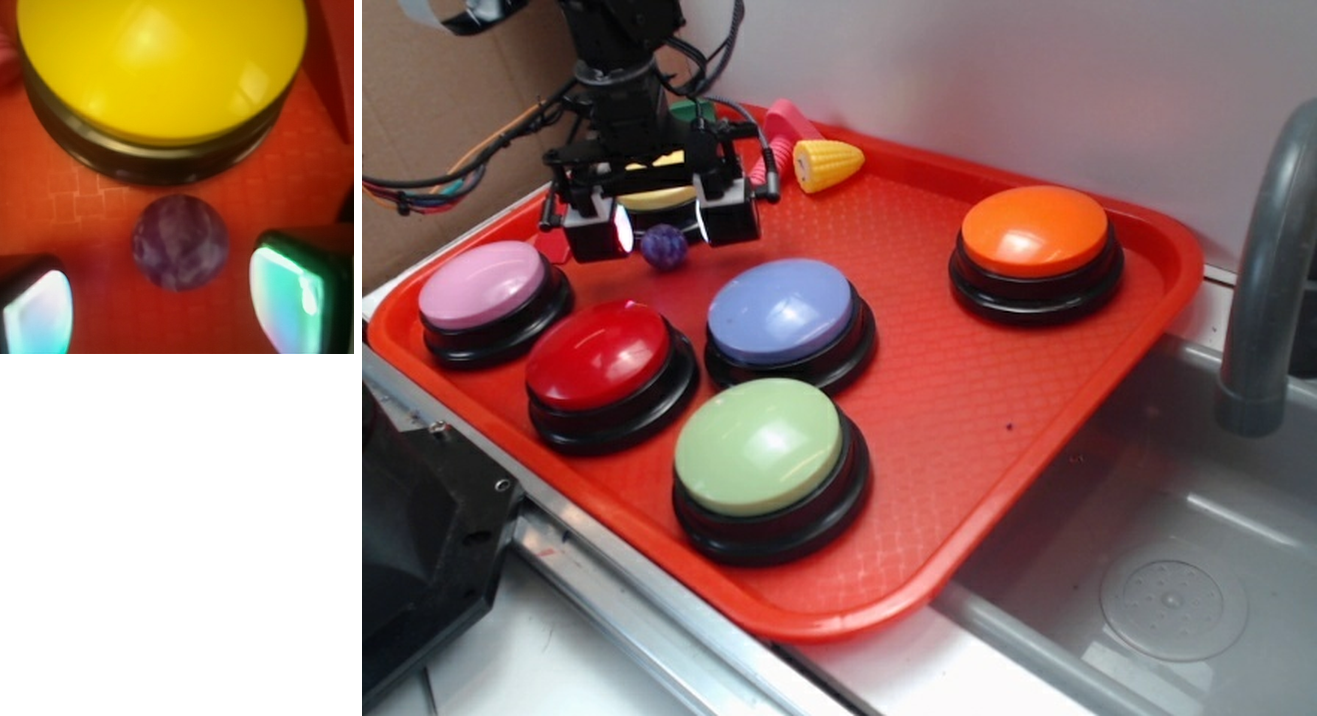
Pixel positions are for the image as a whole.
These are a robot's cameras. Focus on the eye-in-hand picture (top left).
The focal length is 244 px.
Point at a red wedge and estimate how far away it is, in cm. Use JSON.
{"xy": [350, 74], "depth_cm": 8.2}
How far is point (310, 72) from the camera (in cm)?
9.0
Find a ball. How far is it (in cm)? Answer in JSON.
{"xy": [180, 240], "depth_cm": 5.8}
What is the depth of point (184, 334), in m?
0.080
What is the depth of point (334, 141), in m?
0.091
